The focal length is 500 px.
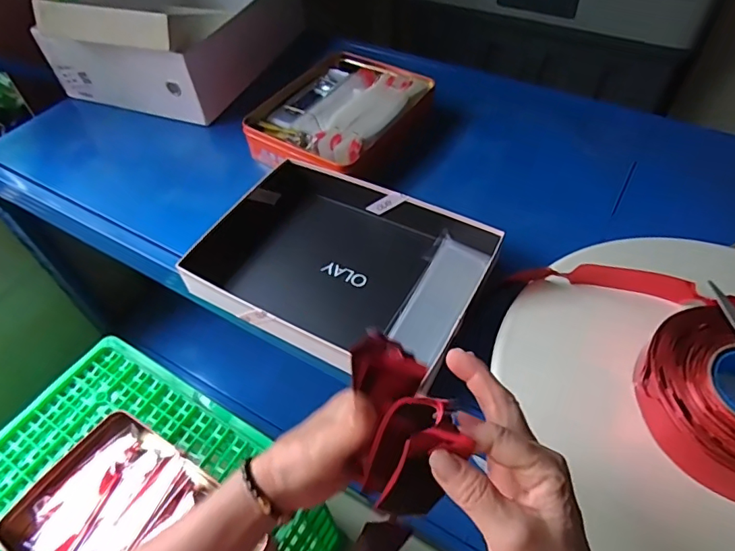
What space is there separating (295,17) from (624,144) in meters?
0.623

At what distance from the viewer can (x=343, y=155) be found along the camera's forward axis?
651mm

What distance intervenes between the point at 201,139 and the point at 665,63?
3.760 feet

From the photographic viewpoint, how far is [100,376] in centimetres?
80.4

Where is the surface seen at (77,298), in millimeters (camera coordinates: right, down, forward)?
(-664, 52, 1133)

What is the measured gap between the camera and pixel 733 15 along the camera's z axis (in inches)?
47.65

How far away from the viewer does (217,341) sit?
4.137 feet

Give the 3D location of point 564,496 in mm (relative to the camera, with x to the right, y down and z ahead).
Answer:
(104, 117, 262)

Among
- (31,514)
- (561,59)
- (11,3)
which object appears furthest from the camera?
(561,59)

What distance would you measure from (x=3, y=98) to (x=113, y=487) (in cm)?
82.0

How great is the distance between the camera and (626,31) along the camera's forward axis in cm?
117.7

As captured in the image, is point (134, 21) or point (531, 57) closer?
point (134, 21)

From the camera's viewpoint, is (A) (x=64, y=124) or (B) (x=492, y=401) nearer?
(B) (x=492, y=401)

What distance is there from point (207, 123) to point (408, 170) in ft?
1.146

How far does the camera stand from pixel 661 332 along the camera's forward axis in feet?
1.499

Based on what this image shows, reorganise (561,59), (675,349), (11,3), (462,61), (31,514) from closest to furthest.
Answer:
(675,349) → (31,514) → (11,3) → (561,59) → (462,61)

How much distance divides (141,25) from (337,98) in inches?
11.36

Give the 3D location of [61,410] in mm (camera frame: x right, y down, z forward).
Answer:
(-474, 210, 769)

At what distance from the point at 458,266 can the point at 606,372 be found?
7.57 inches

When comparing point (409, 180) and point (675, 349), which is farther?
point (409, 180)

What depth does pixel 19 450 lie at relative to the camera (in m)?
0.732

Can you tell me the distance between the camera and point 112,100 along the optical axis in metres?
0.830

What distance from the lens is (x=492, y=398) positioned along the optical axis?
0.303m
